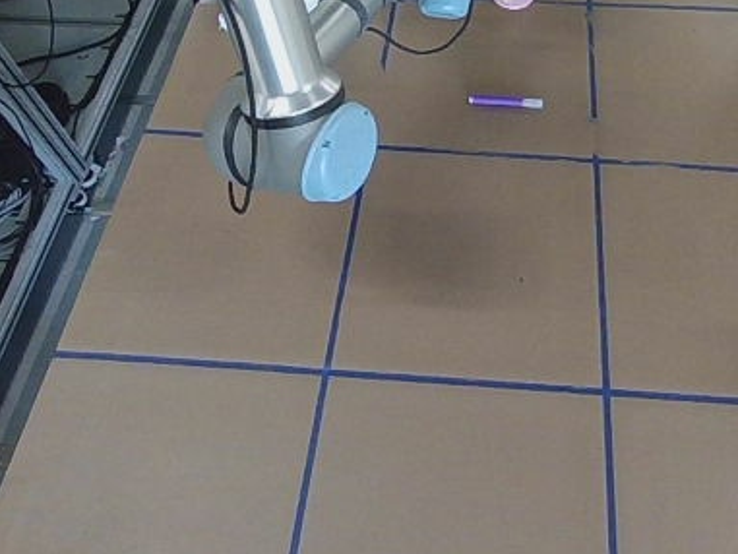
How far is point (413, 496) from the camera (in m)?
0.93
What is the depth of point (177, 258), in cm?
113.2
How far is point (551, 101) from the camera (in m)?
1.31
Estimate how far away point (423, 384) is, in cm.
101.6
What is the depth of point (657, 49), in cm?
140.1
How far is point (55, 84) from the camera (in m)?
2.29
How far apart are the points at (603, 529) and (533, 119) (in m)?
0.68
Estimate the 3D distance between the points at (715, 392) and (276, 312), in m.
0.65
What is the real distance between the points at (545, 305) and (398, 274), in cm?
23.2
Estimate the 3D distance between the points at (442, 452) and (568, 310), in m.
0.28
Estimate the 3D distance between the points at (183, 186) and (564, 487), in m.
0.77
